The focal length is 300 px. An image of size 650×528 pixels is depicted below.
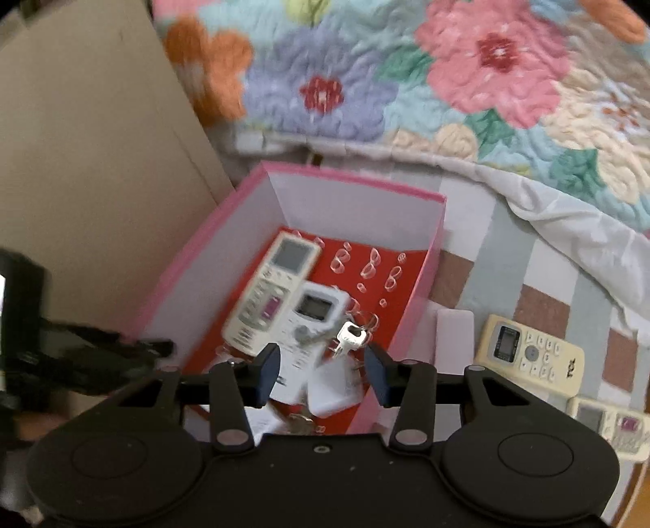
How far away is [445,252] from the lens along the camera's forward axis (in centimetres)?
32.7

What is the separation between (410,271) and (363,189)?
3.74 inches

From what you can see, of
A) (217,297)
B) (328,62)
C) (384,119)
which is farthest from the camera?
(217,297)

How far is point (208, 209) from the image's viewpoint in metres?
0.344

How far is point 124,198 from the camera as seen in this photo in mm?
247

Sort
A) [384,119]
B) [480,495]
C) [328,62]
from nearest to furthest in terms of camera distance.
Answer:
[480,495] → [328,62] → [384,119]

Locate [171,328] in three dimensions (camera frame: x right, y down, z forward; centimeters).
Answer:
(-15.0, 4.7, 27.6)

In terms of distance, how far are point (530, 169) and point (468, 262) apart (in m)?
0.128

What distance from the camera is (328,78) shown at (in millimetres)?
268

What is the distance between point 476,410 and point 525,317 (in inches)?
10.52

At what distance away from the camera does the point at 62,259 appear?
8.38 inches

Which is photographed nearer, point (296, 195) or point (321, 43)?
point (321, 43)

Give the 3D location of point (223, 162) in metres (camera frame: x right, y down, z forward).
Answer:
(-0.128, -0.156, 0.359)

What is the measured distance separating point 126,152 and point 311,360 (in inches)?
10.50

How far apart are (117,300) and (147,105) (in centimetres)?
21.2

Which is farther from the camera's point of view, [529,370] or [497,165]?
[497,165]

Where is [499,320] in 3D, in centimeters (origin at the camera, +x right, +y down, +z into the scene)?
(17.3, 3.7, 25.7)

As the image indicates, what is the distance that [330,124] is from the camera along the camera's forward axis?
0.300 meters

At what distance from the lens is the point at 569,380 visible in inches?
8.03

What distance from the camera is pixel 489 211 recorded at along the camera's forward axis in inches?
12.15

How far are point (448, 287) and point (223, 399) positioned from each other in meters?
0.285

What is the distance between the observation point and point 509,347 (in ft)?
0.791

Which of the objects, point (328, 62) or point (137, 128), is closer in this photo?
point (137, 128)
